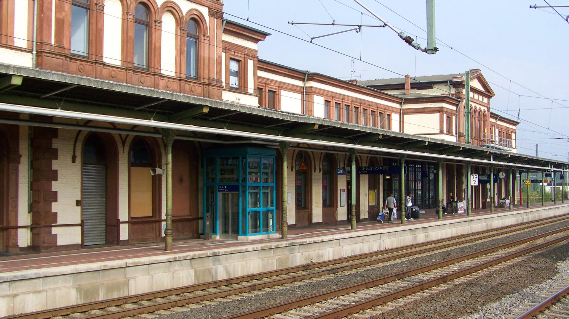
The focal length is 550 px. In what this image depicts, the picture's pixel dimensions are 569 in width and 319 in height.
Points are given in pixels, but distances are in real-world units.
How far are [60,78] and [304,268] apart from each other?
762 centimetres

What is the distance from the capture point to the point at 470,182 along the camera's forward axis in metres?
34.8

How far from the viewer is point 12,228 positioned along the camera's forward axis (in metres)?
12.3

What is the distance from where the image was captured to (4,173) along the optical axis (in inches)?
480

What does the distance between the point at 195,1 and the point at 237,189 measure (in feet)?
20.1

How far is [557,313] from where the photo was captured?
970 centimetres

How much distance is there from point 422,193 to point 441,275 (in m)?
21.1

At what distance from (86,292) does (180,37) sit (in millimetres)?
9370

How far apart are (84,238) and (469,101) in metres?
27.2

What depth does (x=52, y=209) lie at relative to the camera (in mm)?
12938

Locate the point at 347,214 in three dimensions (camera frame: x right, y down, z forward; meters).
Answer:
(2.96, 2.58, 25.70)

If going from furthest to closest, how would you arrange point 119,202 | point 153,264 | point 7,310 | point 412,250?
point 412,250, point 119,202, point 153,264, point 7,310

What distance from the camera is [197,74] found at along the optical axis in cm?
1767

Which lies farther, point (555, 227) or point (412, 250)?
point (555, 227)

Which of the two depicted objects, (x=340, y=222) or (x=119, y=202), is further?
(x=340, y=222)

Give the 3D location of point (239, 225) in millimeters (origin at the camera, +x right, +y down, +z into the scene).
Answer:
(-1315, 1939, 16109)

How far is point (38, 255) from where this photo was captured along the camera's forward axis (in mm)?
11922

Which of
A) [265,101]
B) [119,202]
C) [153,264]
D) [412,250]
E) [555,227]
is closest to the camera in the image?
[153,264]

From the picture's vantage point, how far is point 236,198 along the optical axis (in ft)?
53.6

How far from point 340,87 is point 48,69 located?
18331 millimetres

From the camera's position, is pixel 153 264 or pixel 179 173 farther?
pixel 179 173

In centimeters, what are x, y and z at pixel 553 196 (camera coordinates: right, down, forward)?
(3105, 433, 6359)

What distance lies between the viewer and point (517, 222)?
32.9m
